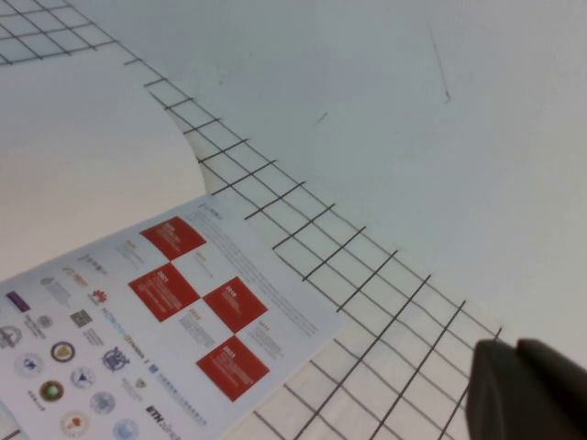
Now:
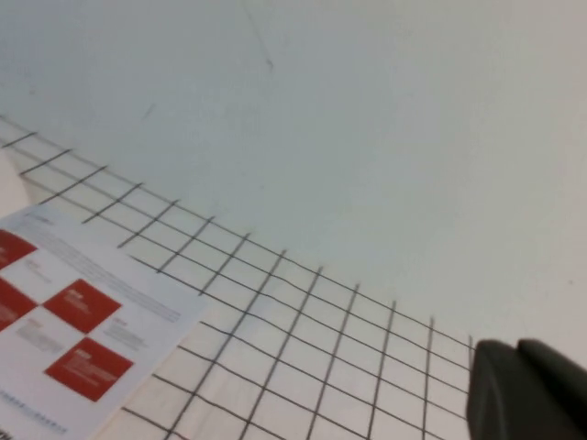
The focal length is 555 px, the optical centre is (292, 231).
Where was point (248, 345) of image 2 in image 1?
[374, 374]
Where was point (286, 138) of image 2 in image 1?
[455, 170]
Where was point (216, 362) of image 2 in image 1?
[342, 385]
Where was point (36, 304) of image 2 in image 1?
[198, 296]
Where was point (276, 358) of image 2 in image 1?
[399, 394]
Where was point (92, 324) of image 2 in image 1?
[240, 324]
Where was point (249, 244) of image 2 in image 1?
[395, 262]
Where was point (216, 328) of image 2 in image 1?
[347, 350]
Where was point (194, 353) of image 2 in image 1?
[323, 371]
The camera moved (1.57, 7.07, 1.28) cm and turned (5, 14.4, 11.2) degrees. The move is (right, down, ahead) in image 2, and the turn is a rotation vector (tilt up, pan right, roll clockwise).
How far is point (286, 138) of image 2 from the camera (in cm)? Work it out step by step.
In image 1: (455, 170)
Lens distortion: small
With the camera's turn undone = (455, 170) rotated by (-5, -14.4, -11.2) degrees = (302, 204)
Shift in y = 204 − 138 = 66 px
Pixels from centre = 204 − 231 = -27 px
Depth = (focal length × move down − pixels from centre × move ahead) / shift = (555 × 7.07 − (-27) × 1.28) / 66 = (3923.85 − (-34.56)) / 66 = 3958.41 / 66 = 60.0 cm
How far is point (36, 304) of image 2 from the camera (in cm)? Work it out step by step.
In image 1: (198, 296)
Lens distortion: small
With the camera's turn undone = (198, 296) rotated by (-5, -14.4, -11.2) degrees = (64, 386)
Shift in y = 386 − 304 = 82 px
Pixels from centre = 386 − 231 = 155 px
Depth = (focal length × move down − pixels from centre × move ahead) / shift = (555 × 7.07 − 155 × 1.28) / 82 = (3923.85 − 198.4) / 82 = 3725.45 / 82 = 45.4 cm
